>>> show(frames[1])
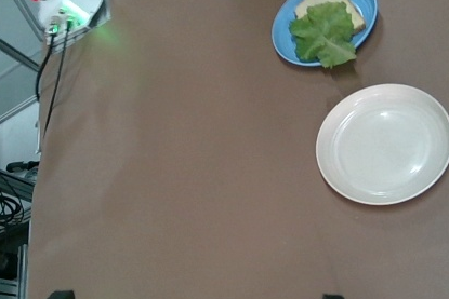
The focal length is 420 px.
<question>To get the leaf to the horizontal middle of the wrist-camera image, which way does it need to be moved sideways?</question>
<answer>left</answer>
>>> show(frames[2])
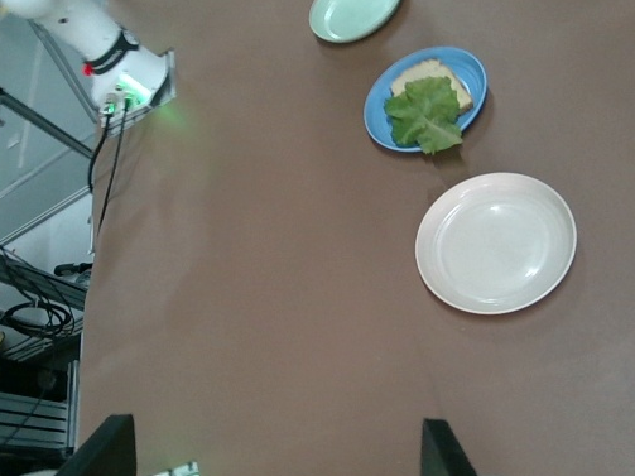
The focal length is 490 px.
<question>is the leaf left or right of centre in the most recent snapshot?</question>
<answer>right</answer>
